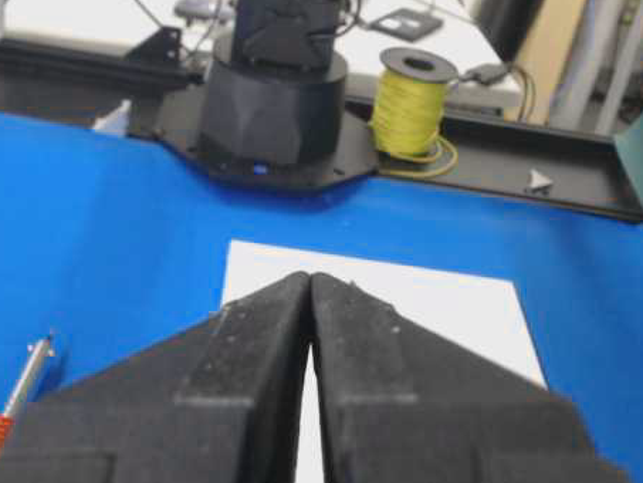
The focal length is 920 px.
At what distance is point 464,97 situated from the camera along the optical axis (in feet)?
3.553

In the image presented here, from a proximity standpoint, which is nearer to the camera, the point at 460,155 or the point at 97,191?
the point at 97,191

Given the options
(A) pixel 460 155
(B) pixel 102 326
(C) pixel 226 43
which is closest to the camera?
(B) pixel 102 326

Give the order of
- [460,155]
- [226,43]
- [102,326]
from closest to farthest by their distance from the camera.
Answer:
[102,326], [226,43], [460,155]

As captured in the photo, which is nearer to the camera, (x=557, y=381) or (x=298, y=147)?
(x=557, y=381)

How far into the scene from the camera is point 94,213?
685 mm

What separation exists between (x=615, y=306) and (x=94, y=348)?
38.2 centimetres

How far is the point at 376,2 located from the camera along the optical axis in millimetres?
1321

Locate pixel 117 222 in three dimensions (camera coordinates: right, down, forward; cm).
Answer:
(-15.1, -1.4, 68.0)

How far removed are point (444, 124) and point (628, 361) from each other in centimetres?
35.2

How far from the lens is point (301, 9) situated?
2.140ft

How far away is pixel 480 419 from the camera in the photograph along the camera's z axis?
8.2cm

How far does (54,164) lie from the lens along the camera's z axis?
2.426 ft

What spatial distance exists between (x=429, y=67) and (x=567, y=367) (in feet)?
1.041

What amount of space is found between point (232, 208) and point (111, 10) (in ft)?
1.634

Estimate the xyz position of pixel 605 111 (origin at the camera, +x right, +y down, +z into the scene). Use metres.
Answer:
(0.768, -0.351, 2.506)

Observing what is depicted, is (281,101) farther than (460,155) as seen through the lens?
No

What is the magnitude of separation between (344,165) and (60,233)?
241mm

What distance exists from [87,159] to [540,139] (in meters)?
0.442

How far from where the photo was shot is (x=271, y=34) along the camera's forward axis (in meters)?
0.669

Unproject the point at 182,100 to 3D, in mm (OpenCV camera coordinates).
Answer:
(-123, -125, 819)

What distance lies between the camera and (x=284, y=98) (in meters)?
0.694

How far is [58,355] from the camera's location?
1.781 ft
